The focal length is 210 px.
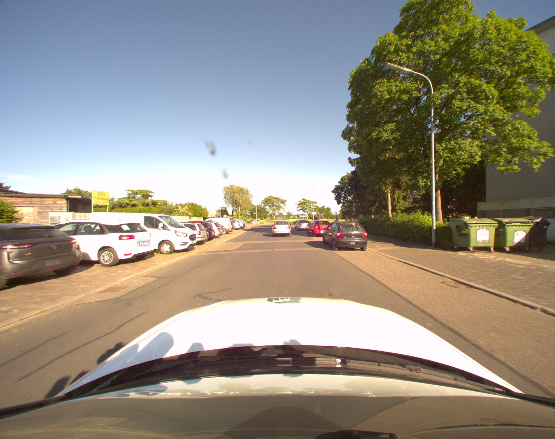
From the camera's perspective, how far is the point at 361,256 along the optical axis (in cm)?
866

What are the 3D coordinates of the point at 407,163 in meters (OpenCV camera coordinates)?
(8.61, -3.67, 14.21)

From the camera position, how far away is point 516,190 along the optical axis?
17731 millimetres

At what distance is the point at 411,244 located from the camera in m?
11.6

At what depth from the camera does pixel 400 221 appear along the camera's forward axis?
13.5m

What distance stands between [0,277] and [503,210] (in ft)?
69.3

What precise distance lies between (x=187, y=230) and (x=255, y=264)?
17.7ft

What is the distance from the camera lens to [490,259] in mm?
7326

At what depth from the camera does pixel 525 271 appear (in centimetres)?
576

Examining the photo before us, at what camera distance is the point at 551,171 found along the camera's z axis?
1608cm

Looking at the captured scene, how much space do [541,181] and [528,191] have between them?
1.00 m

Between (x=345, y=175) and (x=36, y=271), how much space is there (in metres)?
54.2

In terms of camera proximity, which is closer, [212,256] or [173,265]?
[173,265]

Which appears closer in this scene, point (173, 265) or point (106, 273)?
point (106, 273)

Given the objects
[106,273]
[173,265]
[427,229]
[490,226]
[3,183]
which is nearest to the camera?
[106,273]

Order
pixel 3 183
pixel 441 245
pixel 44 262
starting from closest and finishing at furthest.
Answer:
pixel 44 262, pixel 441 245, pixel 3 183

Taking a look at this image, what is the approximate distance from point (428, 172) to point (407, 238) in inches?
192

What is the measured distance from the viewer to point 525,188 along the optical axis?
17289 mm

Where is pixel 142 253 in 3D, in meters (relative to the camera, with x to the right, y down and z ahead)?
(-5.32, 1.31, 7.97)

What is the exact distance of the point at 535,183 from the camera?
55.2 feet

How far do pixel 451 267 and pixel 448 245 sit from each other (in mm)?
3870

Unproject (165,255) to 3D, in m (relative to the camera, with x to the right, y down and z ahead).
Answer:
(-5.54, 1.76, 9.91)

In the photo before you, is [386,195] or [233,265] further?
[386,195]
